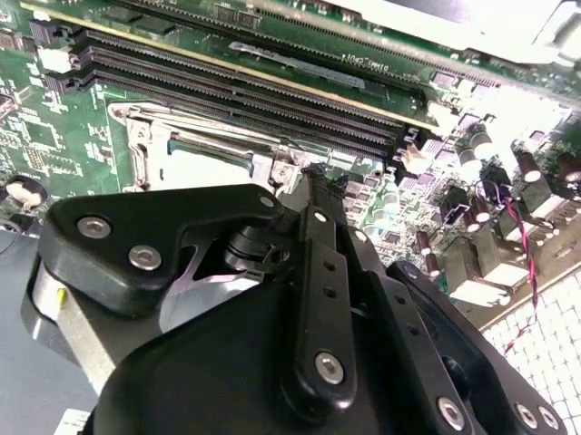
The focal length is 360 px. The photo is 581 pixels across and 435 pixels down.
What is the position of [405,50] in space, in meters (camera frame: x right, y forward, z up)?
(0.042, 0.128, 0.059)

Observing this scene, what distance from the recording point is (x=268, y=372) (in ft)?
0.21

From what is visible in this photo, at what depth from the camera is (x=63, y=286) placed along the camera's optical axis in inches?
2.78

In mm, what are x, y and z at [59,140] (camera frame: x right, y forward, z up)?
(-121, 187, 40)

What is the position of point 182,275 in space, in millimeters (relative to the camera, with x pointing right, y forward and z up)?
(-27, 93, -15)

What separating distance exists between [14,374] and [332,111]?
0.22 meters

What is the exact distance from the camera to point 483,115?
14.5 centimetres

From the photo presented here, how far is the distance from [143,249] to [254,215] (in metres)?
0.04

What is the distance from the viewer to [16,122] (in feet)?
0.60

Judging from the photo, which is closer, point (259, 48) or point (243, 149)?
point (259, 48)

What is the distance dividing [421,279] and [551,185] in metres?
0.08

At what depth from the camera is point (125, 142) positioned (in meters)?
0.18

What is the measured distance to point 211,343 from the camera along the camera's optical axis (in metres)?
0.07

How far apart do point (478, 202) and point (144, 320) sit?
15.7 centimetres

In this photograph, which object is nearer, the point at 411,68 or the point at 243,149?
the point at 411,68

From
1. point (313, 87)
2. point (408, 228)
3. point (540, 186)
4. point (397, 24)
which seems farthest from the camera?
point (408, 228)

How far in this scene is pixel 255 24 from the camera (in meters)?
0.13

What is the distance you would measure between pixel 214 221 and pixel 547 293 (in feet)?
0.51

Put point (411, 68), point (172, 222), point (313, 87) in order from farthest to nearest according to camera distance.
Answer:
point (411, 68), point (313, 87), point (172, 222)

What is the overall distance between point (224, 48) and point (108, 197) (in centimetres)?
6.4

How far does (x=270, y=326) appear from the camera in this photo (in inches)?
2.96

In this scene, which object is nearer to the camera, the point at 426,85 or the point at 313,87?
the point at 313,87

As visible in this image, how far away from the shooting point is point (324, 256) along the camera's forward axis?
0.308 ft
